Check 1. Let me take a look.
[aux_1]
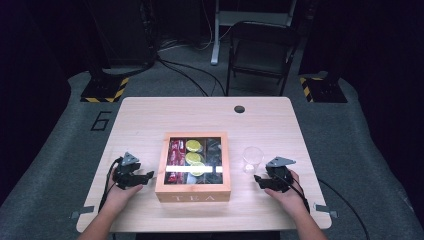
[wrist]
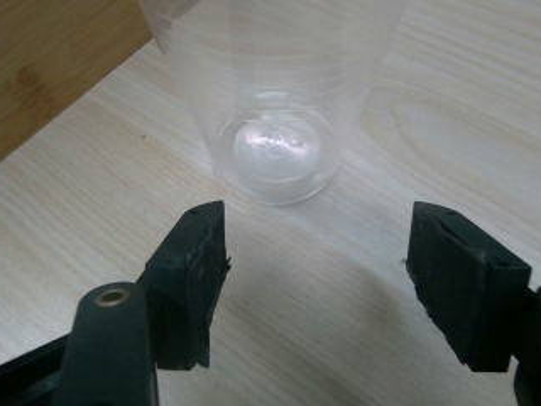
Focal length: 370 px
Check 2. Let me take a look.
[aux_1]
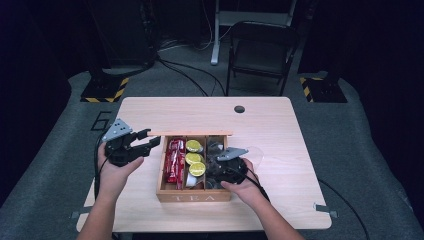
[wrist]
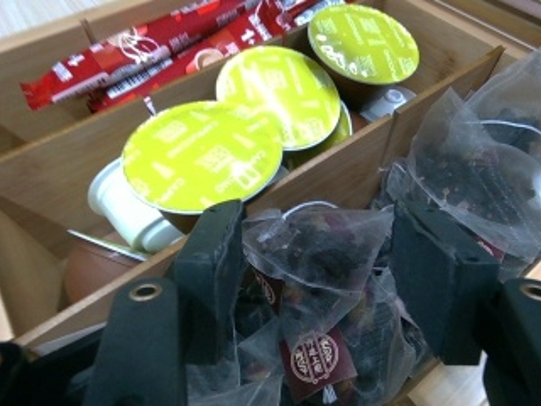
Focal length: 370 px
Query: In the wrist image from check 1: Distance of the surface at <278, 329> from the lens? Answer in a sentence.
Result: The surface at <278, 329> appears at a camera distance of 0.112 m.
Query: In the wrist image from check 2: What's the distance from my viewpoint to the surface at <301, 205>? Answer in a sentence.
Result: The z-distance from the camera to the surface at <301, 205> is 0.133 m.
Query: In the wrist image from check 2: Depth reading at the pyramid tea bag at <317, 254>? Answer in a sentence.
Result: Measured from the camera, the pyramid tea bag at <317, 254> is 0.109 m away.
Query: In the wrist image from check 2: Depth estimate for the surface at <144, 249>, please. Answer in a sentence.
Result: The distance between the lens and the surface at <144, 249> is 0.151 m.
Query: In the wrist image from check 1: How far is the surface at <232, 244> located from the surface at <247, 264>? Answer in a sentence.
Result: The surface at <247, 264> lies at a distance from the surface at <232, 244> of about 0.009 m.
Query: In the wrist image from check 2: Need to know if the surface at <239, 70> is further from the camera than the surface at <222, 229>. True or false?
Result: True.
